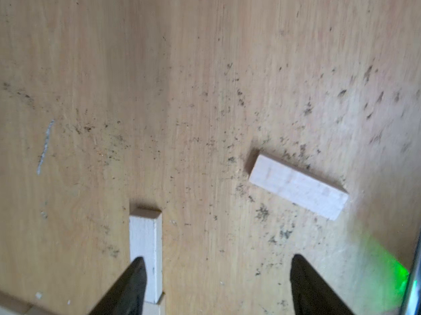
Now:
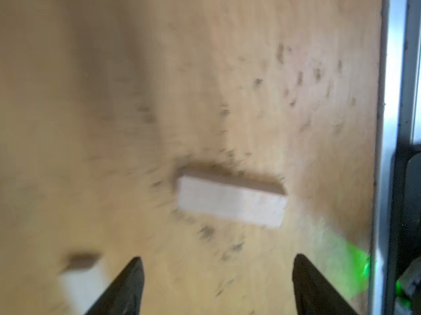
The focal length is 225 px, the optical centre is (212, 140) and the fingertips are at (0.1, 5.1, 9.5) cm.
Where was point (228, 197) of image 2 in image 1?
[296, 183]
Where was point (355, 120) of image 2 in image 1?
out of view
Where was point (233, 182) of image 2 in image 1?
[302, 172]
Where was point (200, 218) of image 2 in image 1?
[259, 199]
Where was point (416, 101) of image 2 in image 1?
out of view
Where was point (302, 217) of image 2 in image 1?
[352, 220]
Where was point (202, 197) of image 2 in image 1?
[272, 177]
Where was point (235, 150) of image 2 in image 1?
[307, 145]
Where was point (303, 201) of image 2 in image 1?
[358, 206]
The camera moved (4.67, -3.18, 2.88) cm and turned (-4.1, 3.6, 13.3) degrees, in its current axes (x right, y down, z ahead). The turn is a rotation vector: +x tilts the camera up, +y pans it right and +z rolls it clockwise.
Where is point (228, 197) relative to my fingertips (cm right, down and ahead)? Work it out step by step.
Match in image 1: (296, 183)
Lens distortion: small
With the camera's turn undone = (296, 183) rotated by (4.1, -3.6, -13.3) degrees = (285, 148)
Parallax in x = 285 − 228 = 57 px
Pixels from centre = 285 − 212 = 73 px
Depth = (focal length × move right − pixels from centre × move ahead) ÷ parallax = (225 × 4.67 − 73 × 2.88) ÷ 57 = (1050.75 − 210.24) ÷ 57 = 840.51 ÷ 57 = 14.7 cm
Right of the camera ≈ 1.0 cm
Down from the camera ≈ 3.5 cm
Offset = (right, down, depth) − fingertips = (1.0, 3.5, 14.7) − (0.1, 5.1, 9.5) = (0.9, -1.6, 5.2) cm
Between the fingers? no
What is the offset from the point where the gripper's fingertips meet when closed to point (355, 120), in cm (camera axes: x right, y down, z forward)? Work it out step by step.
Match in image 1: out of view, so can't triangulate
Depth ≈ 14.3 cm
Right of the camera = (x − centre x) × depth ÷ focal length = (355 − 212) × 14.3 ÷ 225 = 9.1 cm
Down from the camera = (y − centre y) × depth ÷ focal length = (120 − 140) × 14.3 ÷ 225 = -1.3 cm
Offset = (right, down, depth) − fingertips = (9.1, -1.3, 14.3) − (0.1, 5.1, 9.5) = (9.0, -6.4, 4.8) cm
Between the fingers? no
